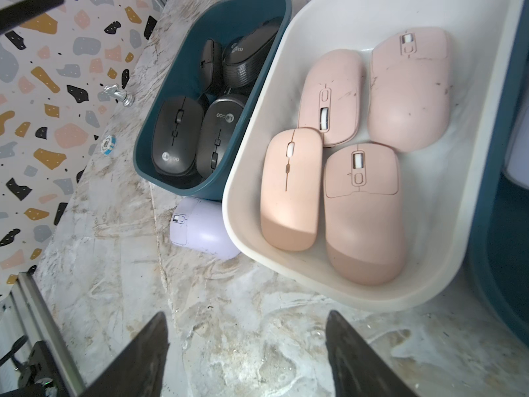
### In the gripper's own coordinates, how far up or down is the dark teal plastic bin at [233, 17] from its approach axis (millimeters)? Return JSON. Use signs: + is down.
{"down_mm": -157}

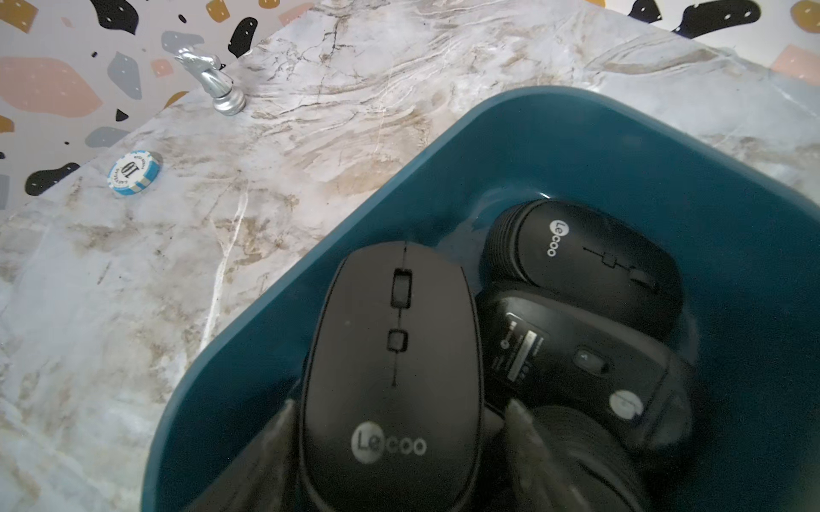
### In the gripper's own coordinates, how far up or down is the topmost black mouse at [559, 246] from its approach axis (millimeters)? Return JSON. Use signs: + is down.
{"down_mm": -27}

